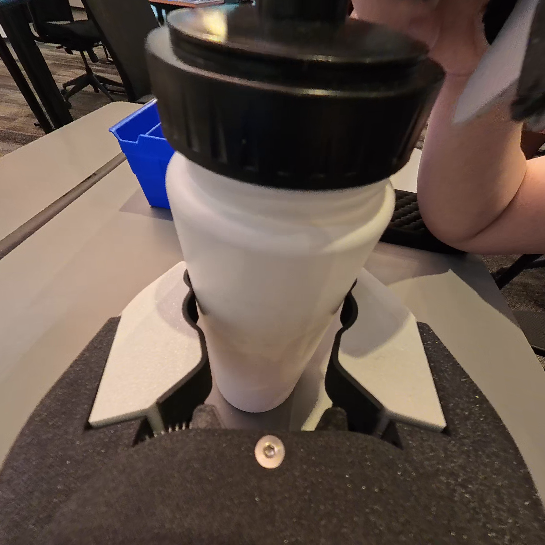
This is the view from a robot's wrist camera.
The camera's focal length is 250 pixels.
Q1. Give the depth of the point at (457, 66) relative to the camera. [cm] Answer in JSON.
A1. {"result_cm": 14.2}

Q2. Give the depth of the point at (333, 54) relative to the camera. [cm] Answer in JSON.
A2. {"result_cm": 3.9}

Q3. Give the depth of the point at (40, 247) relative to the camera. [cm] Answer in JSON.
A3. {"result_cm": 29.0}

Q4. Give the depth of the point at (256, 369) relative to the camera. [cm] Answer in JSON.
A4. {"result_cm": 11.5}

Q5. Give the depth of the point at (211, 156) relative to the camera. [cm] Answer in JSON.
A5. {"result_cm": 4.9}

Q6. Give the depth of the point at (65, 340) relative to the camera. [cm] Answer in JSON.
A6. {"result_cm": 22.0}

